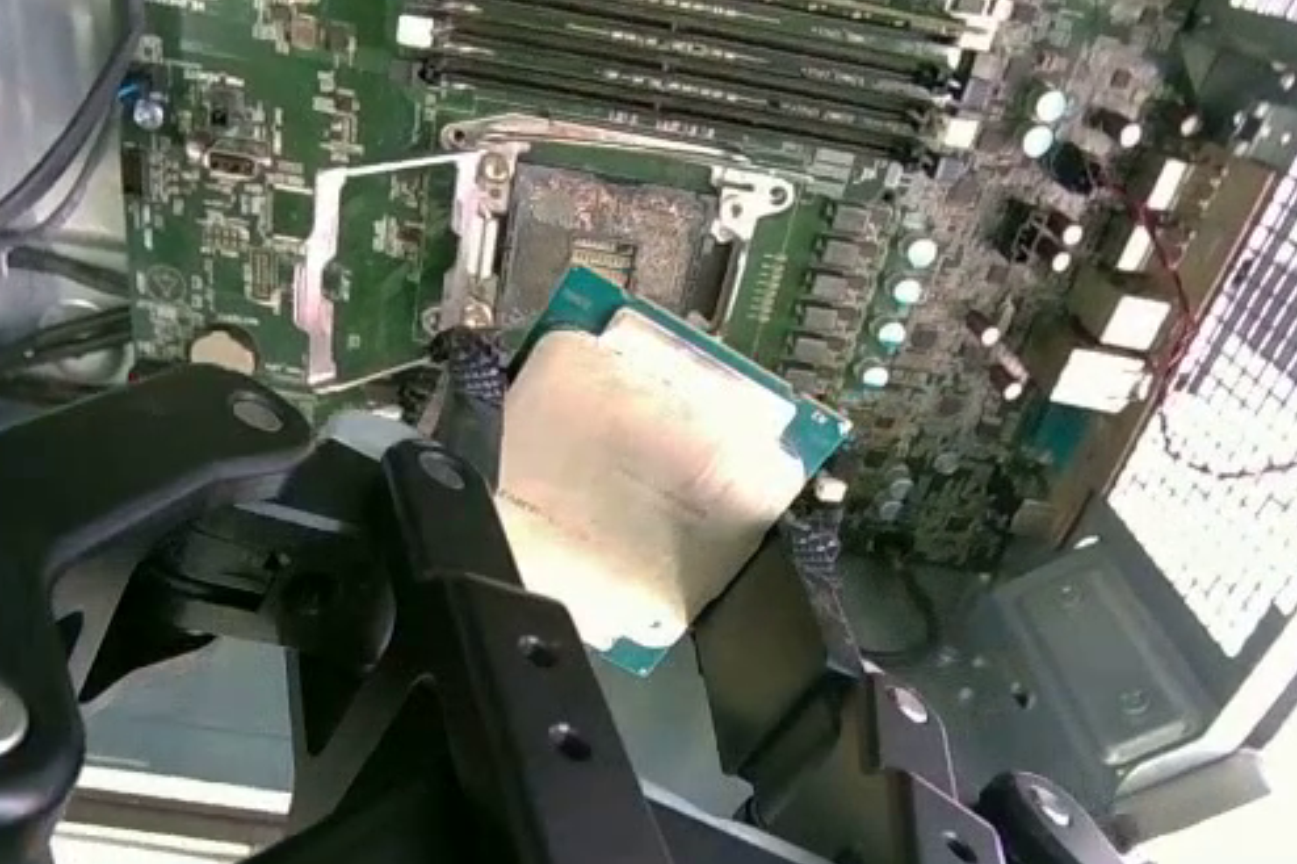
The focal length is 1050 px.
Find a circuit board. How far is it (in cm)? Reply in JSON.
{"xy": [825, 143], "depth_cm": 29.2}
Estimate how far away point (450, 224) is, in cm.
31.0
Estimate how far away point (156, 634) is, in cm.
10.0
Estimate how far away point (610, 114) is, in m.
0.289
